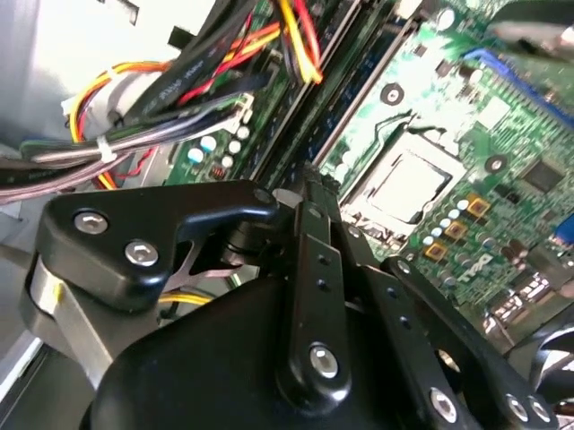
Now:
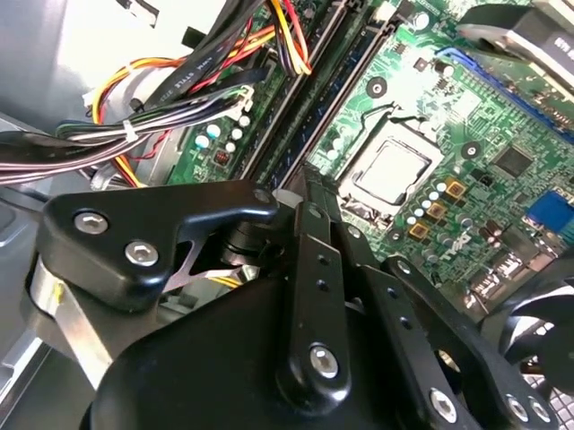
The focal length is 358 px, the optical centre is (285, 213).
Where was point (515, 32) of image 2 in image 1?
[573, 31]
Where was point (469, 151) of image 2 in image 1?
[494, 165]
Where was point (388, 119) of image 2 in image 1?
[405, 130]
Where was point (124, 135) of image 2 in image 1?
[98, 155]
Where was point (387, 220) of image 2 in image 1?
[401, 240]
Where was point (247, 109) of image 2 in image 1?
[245, 120]
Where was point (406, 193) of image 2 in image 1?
[423, 212]
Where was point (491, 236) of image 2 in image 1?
[516, 258]
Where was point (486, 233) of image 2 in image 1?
[509, 253]
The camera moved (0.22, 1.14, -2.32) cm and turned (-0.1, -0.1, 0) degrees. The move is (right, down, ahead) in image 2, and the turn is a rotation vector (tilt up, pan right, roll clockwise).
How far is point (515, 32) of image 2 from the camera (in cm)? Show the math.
Match in image 1: (573, 31)
Lens distortion: small
Without the rotation = (573, 31) rotated by (0.1, 0.1, 0) degrees = (574, 30)
Disparity in x = 574 - 515 = 59 px
Pixels from centre = 574 - 285 = 289 px
Depth = (focal length × move right - pixels from centre × move ahead) / disparity = (358 × 0.22 - 289 × (-2.32)) / 59 = (78.76 - (-670.48)) / 59 = 749.24 / 59 = 12.7 cm
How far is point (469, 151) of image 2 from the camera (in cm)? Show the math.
Match in image 1: (494, 165)
Lens distortion: small
Without the rotation = (494, 165) rotated by (0.1, 0.1, 0) degrees = (495, 164)
Disparity in x = 495 - 469 = 26 px
Pixels from centre = 495 - 285 = 210 px
Depth = (focal length × move right - pixels from centre × move ahead) / disparity = (358 × 0.22 - 210 × (-2.32)) / 26 = (78.76 - (-487.2)) / 26 = 565.96 / 26 = 21.8 cm
